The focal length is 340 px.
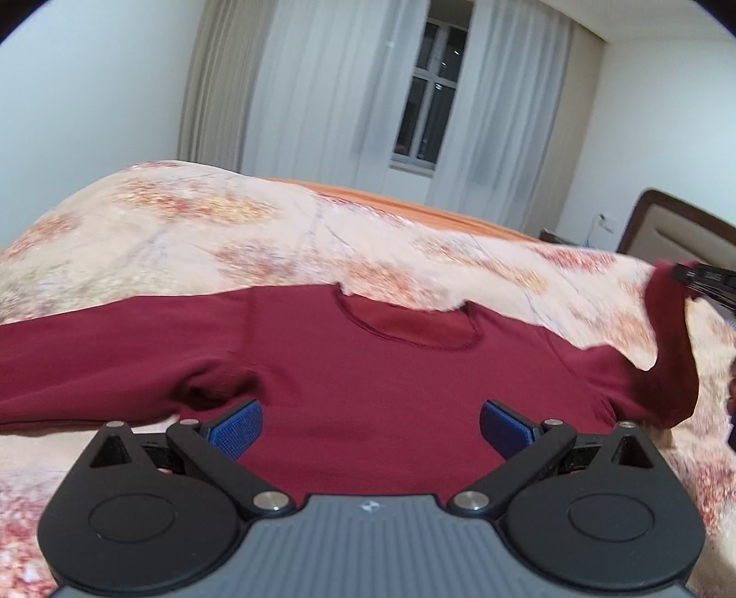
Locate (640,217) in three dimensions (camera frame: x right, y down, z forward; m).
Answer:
(1.626, -0.615, 1.533)

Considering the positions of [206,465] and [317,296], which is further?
[317,296]

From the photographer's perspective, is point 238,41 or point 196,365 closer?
point 196,365

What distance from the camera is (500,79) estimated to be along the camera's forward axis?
6.810ft

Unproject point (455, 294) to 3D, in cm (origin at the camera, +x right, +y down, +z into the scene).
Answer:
(12.0, -3.5, 48.5)

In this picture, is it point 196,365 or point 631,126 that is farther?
point 631,126

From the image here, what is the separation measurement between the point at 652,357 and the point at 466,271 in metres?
0.39

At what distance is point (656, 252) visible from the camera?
4.509 ft

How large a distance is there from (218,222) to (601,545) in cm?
53.5

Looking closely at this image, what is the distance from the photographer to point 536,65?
6.482 ft

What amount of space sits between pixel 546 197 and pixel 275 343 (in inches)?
116.28

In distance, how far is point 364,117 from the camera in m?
2.23

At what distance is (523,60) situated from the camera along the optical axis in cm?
196.7

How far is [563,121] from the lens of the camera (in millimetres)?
2187

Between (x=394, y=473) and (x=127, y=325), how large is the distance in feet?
0.82

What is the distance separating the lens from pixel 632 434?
7.5 centimetres

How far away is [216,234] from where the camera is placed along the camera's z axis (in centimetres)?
43.3

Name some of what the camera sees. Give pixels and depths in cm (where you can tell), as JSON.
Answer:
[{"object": "window", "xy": [423, 92]}, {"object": "floral bedspread", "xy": [230, 239], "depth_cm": 43.4}]
